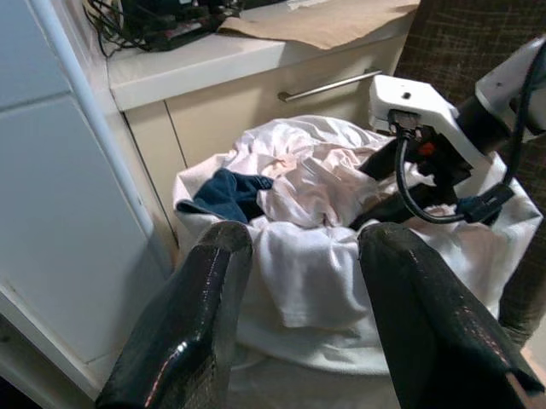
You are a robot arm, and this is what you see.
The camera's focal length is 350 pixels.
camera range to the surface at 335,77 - 595 millimeters
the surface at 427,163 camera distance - 270 millimeters
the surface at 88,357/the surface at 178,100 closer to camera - the surface at 88,357
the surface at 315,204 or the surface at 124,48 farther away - the surface at 124,48
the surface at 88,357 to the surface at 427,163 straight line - 377 millimeters
